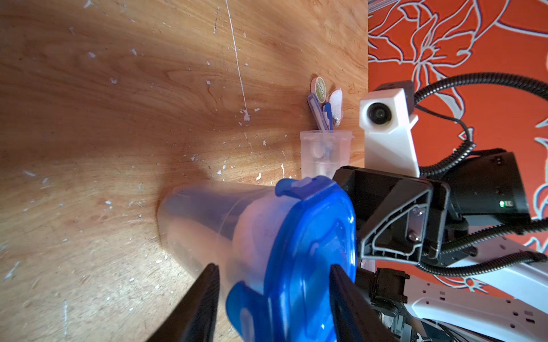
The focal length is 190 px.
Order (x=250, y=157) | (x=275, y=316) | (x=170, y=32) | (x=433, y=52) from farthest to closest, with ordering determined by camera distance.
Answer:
(x=433, y=52)
(x=250, y=157)
(x=170, y=32)
(x=275, y=316)

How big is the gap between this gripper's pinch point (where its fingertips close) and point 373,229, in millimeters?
83

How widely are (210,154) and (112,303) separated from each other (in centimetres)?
13.6

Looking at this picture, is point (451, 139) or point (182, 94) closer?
point (182, 94)

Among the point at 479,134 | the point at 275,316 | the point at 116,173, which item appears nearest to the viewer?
the point at 275,316

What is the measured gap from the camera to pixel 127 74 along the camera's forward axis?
14.9cm

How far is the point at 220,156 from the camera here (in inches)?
8.41

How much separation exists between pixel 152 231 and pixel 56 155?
8.0 centimetres

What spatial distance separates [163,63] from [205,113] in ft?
0.17

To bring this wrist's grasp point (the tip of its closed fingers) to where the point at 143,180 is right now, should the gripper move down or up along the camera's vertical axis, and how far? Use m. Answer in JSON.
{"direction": "up", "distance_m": 0.039}

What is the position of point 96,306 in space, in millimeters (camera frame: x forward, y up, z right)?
(139, -96, -131)

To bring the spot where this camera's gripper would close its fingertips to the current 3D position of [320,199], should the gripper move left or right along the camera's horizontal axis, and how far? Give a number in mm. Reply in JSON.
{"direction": "right", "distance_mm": 21}

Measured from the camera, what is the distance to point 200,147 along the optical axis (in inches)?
7.69

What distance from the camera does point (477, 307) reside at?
24.1cm

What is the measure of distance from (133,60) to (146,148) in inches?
2.55

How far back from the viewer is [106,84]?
140 mm

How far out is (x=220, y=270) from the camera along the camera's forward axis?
96 millimetres

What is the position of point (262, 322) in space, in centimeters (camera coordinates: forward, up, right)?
(7.3, -5.6, -0.6)

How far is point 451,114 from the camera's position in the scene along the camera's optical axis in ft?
1.90

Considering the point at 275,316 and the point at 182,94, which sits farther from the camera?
the point at 182,94

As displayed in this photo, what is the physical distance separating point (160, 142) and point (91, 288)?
0.362 ft

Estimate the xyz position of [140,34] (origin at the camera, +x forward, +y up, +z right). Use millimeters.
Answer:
(155, 99, -110)

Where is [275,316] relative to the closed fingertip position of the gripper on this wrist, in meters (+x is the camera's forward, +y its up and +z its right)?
(-0.023, -0.003, 0.000)

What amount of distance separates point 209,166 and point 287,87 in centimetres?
17.4

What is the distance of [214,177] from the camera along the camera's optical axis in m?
0.21

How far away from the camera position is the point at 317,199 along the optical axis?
9.3cm
